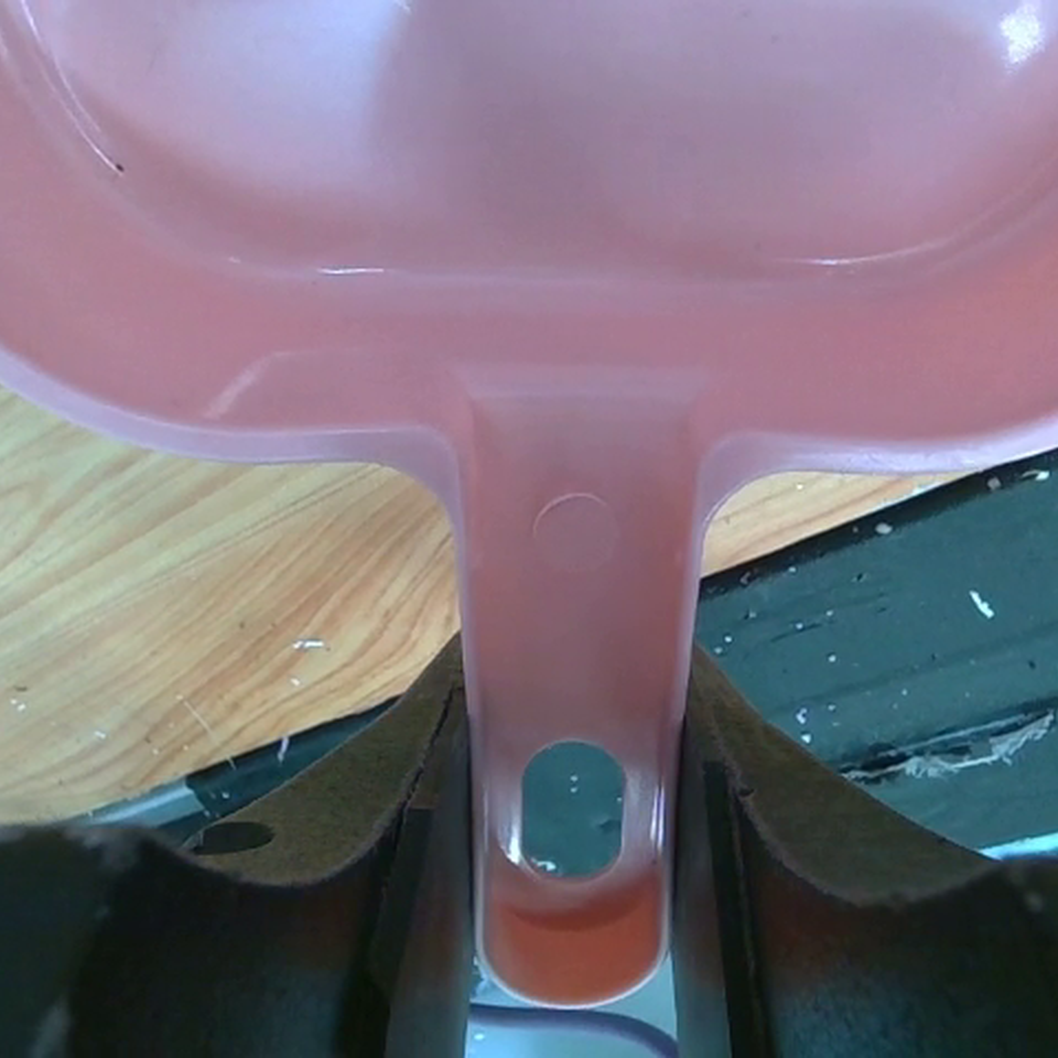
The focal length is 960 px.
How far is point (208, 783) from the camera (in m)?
0.239
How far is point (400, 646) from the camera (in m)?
0.194
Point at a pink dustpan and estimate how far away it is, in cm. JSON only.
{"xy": [598, 254], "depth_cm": 12.0}
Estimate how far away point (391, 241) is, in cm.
12.0
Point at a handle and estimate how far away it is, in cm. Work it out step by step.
Location: (578, 519)
Edges: (468, 697), (684, 697)
Apparent span = 684 − 468 = 216 px
Actual span ≈ 2.6 cm
Depth = focal length × actual span ÷ apparent span = 960 × 2.6 ÷ 216 = 11.6 cm
